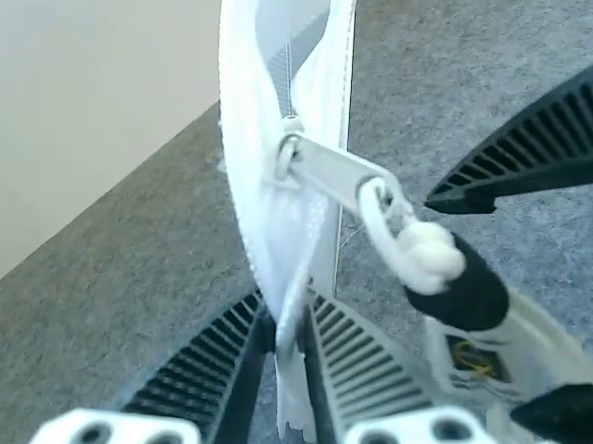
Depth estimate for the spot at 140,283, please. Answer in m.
0.398 m.
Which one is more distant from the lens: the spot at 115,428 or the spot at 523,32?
The spot at 523,32.
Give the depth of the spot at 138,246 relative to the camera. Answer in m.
0.428 m.
